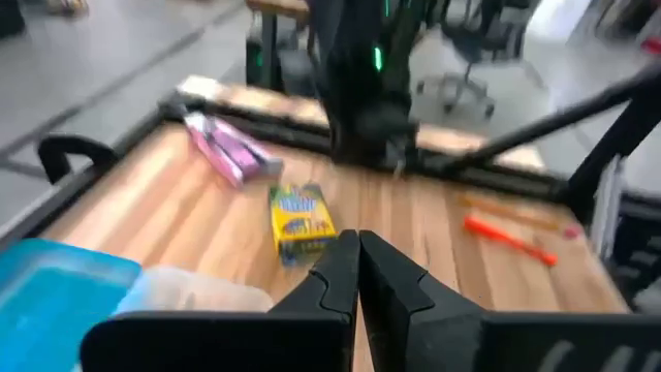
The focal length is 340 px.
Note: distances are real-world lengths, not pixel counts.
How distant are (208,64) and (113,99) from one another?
873 millimetres

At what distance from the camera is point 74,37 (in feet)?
9.47

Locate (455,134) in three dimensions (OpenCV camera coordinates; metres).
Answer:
(0.259, -0.113, 0.702)

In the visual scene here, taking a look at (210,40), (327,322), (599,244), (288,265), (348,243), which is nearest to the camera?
(327,322)

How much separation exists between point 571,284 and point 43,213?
2.248 feet

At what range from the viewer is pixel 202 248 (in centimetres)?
41.1

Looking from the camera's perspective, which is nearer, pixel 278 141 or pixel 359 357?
pixel 359 357

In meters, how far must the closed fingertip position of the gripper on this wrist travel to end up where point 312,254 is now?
0.32

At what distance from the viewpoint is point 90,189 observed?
0.45 m

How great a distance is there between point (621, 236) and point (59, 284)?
840mm

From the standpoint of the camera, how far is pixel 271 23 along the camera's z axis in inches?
63.37

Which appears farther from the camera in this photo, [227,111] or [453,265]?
[227,111]

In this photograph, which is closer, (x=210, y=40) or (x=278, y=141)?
(x=278, y=141)

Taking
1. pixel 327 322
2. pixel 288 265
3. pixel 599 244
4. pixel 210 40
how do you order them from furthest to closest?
pixel 210 40, pixel 599 244, pixel 288 265, pixel 327 322

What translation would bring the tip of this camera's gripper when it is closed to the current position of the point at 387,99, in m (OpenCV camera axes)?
(0.050, -0.115, 0.252)

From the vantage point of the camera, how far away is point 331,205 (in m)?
0.51

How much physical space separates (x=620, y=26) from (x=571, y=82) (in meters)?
1.83

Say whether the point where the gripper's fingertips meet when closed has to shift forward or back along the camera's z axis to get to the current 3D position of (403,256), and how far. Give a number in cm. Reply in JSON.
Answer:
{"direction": "back", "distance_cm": 2.6}

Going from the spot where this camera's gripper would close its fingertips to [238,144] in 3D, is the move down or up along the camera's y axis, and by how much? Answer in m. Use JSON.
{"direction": "up", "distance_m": 0.091}

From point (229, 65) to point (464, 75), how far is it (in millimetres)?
2167

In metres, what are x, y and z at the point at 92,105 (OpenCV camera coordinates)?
(-1.573, -0.542, 2.167)

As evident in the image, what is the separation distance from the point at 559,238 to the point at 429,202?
0.692 feet

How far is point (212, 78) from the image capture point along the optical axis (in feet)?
8.86

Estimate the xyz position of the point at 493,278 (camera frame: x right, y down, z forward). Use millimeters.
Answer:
(215, 120, 445)

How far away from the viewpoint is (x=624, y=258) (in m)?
0.61

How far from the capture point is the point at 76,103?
2.16 metres

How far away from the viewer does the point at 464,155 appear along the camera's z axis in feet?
1.87
